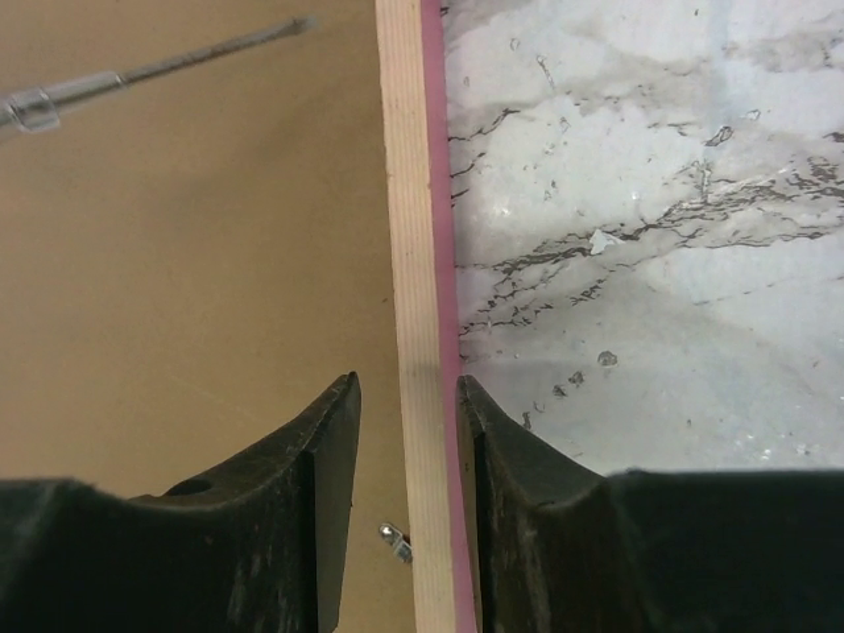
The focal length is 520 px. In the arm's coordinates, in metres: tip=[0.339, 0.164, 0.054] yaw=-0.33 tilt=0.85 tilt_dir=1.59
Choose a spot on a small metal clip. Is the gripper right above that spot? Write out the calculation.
Small metal clip: at (388, 530)
Going straight down, the gripper lands at: (433, 374)
Offset right in the picture ≈ -0.024 m
Offset up in the picture ≈ -0.063 m
Picture right, in the arm's axes = (cos(yaw), sin(yaw)) = (cos(-0.33), sin(-0.33)) = (0.946, -0.324)
Picture up, in the arm's axes = (-sin(yaw), cos(yaw)) = (0.324, 0.946)
Move = offset right · picture right + offset up · picture up = -0.024 · (0.946, -0.324) + (-0.063) · (0.324, 0.946) = (-0.043, -0.052) m
Goal = tip + move = (0.339, 0.164) + (-0.043, -0.052) = (0.296, 0.112) m
Distance to move = √((-0.043)² + (-0.052)²) = 0.067 m
Lined up (within 0.02 m)? 0.067 ≥ 0.02, so no
